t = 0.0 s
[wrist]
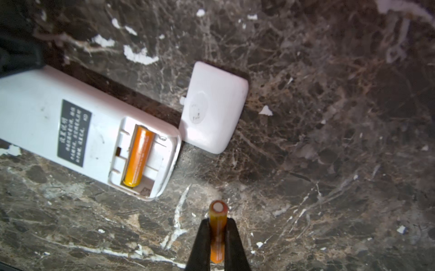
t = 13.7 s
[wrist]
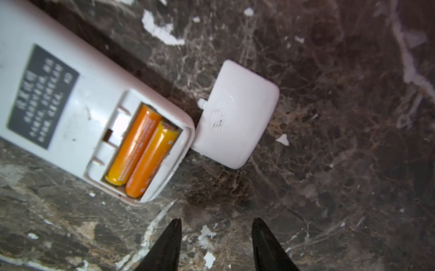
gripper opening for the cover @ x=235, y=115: 4 cm
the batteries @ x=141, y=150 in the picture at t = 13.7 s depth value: 7 cm
